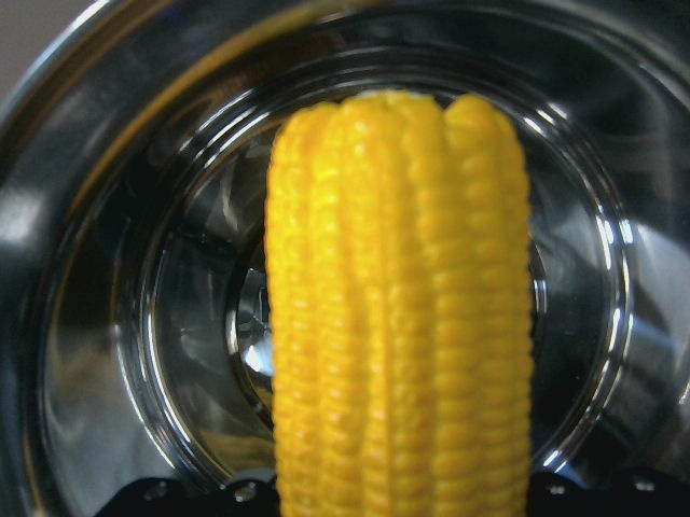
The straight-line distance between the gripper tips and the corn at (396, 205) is 98 millimetres.
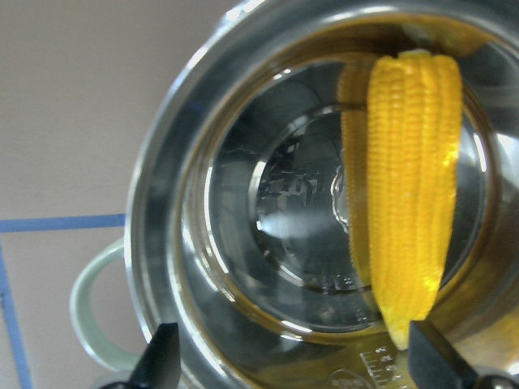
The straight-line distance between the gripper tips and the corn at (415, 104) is 123 millimetres.
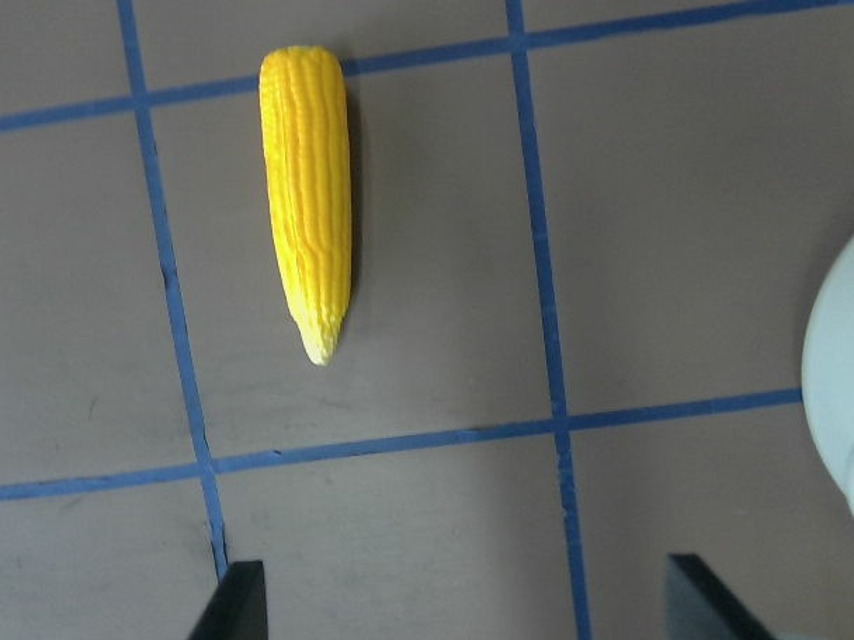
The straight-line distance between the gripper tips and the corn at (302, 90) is 309 millimetres.
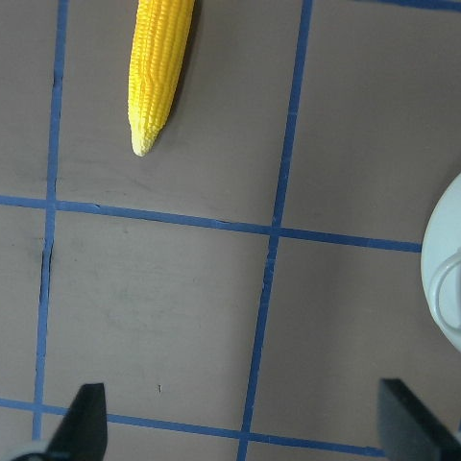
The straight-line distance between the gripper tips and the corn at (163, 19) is 358 millimetres.
